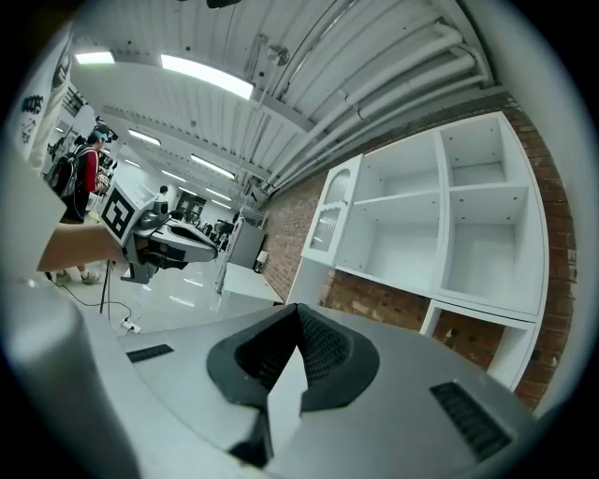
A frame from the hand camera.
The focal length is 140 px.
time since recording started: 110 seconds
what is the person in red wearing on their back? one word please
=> backpack
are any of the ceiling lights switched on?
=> yes, several are
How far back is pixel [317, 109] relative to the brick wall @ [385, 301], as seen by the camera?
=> 0.73 m
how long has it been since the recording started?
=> 110 seconds
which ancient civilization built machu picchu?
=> the inca
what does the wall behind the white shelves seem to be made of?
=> it seems to be made of reddish-brown bricks.
